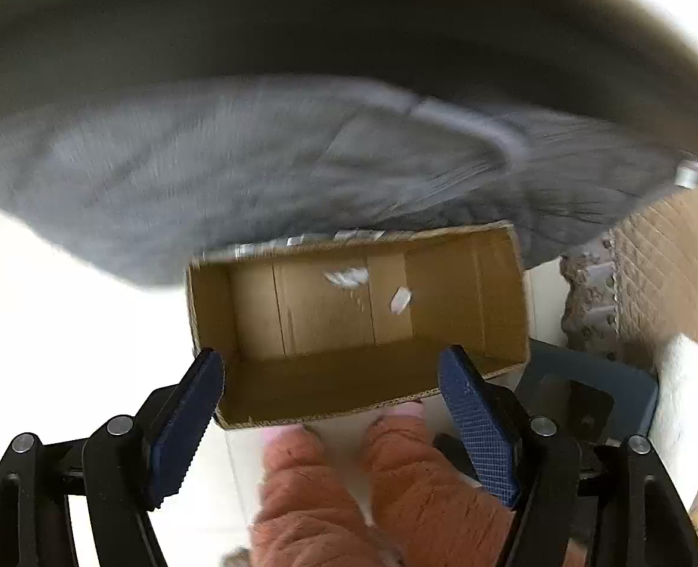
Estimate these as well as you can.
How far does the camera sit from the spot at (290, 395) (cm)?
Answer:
Approximately 47.0 centimeters.
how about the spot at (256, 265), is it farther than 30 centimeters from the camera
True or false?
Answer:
True
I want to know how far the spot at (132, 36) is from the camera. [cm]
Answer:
6.4 centimeters or so.
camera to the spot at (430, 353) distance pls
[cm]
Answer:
64.3 centimeters, roughly.
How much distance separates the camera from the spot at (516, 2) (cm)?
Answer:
6.4 centimeters.
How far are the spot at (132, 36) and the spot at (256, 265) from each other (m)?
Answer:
I'd say 0.666 meters.
